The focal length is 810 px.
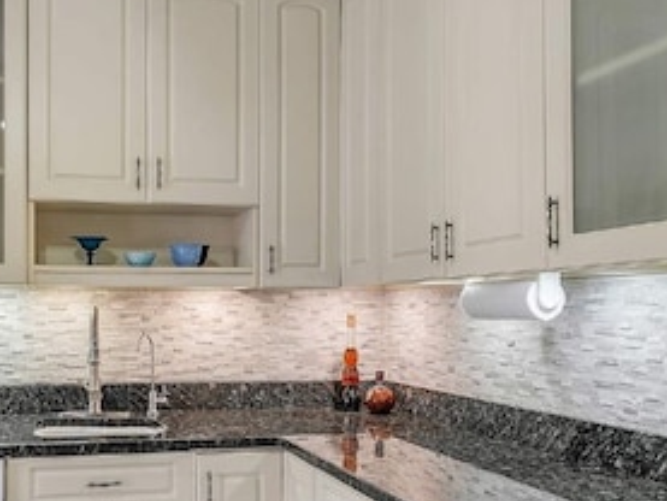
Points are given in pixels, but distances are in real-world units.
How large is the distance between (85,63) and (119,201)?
1.52 ft

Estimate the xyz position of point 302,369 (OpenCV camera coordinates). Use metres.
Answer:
(-0.13, 0.47, 3.14)

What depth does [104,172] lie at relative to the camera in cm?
266

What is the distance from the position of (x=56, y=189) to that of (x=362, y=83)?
1.07m

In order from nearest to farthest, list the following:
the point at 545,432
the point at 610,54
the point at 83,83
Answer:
the point at 610,54
the point at 545,432
the point at 83,83

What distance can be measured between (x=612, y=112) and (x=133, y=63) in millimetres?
1636

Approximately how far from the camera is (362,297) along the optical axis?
3256 mm

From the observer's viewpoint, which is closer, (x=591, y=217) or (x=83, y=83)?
(x=591, y=217)

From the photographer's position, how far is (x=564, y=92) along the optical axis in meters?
1.76

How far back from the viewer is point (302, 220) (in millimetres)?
2927

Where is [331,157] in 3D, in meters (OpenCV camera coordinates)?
(-0.02, -0.32, 2.97)

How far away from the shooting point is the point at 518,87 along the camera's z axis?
1904 millimetres

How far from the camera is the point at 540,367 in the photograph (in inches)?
90.0

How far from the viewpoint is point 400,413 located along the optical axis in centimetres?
293

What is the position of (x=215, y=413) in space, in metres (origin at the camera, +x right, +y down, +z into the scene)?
(-0.44, 0.60, 2.92)

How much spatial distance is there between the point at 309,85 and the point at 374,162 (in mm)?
477

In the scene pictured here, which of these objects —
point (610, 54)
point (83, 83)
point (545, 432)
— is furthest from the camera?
point (83, 83)

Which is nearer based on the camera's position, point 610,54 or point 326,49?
point 610,54

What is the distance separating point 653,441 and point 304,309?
1546 millimetres

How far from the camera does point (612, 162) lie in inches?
64.9

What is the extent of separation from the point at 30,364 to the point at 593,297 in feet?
6.04

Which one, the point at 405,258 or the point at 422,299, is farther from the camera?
the point at 422,299

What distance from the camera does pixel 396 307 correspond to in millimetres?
3080
